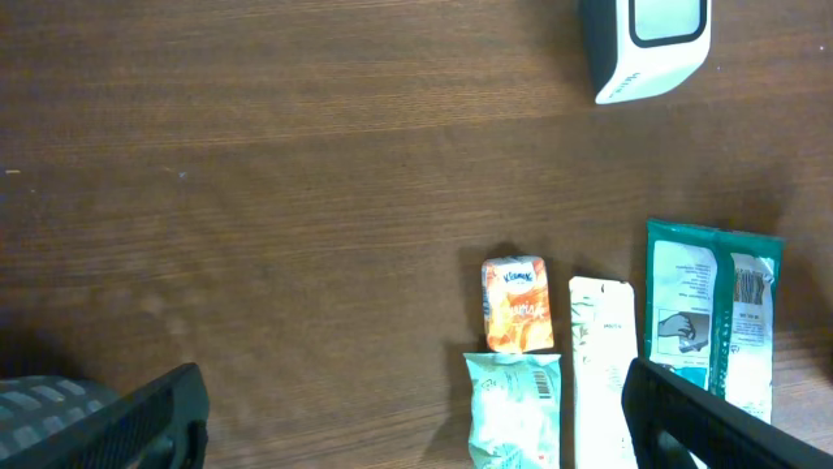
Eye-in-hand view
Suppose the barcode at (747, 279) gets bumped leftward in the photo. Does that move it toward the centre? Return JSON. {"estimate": "yes"}
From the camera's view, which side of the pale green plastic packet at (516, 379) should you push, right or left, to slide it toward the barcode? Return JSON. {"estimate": "left"}
